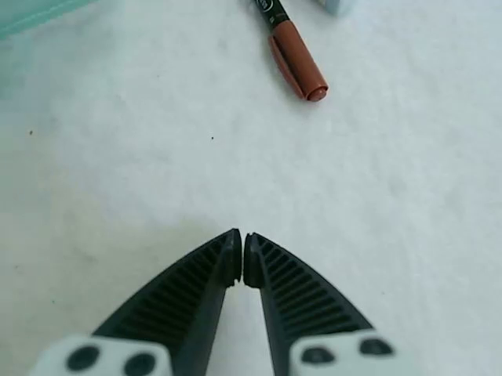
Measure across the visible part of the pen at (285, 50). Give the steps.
Actual size ≈ 1.5 cm
Opposite edges: (274, 57), (303, 41)
Size in the image = √((303 − 274)² + (57 − 41)²) = 33 px
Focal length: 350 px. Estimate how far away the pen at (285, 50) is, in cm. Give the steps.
Distance from the camera = focal length × actual size ÷ size in the image = 350 × 1.5 ÷ 33 = 15.9 cm
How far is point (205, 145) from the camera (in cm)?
16.5
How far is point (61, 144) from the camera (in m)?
0.165
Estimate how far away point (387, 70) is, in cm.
17.5
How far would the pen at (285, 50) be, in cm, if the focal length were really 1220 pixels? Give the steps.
Distance from the camera = focal length × actual size ÷ size in the image = 1220 × 1.5 ÷ 33 = 55.5 cm
